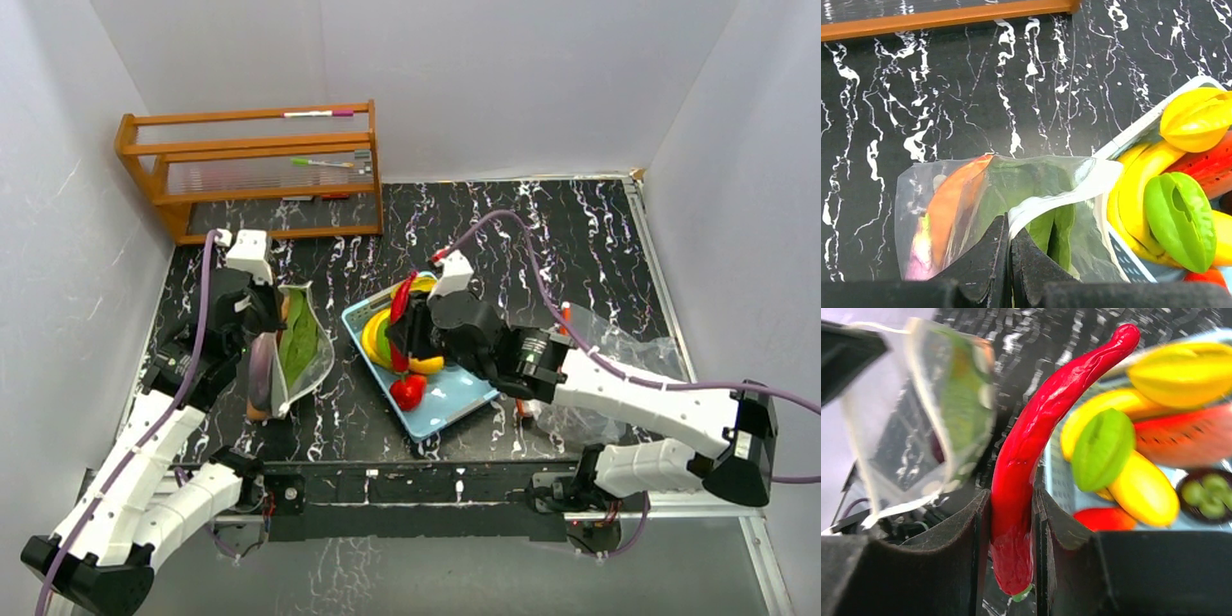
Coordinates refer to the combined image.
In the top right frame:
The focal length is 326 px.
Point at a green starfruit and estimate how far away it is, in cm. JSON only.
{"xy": [1180, 221], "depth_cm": 29.9}
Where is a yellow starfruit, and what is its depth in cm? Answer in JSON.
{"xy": [1201, 118], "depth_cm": 31.7}
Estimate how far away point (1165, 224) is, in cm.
30.6
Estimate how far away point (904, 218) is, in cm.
38.1
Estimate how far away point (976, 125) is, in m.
0.42
